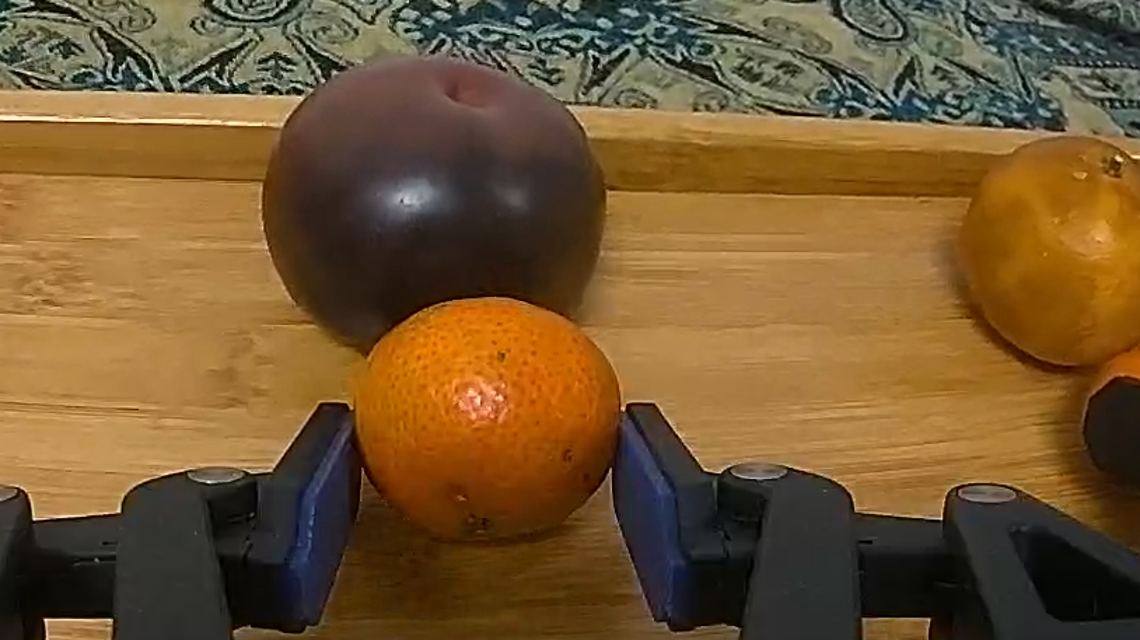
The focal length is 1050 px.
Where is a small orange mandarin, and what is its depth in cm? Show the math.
Location: (488, 416)
Edge pixels: (355, 420), (619, 420)
Apparent size = 619 - 355 = 264 px
True size ~ 3.6 cm
Depth = focal length * true size / apparent size = 1050 * 3.6 / 264 = 14.3 cm
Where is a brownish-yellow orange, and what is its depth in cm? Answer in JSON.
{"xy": [1069, 252], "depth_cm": 19.5}
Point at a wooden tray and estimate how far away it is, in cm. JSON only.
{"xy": [37, 329], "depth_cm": 19.3}
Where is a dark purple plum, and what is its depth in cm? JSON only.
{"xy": [436, 196], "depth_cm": 17.9}
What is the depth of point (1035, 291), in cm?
20.0
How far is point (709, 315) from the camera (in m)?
0.22
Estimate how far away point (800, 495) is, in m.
0.10
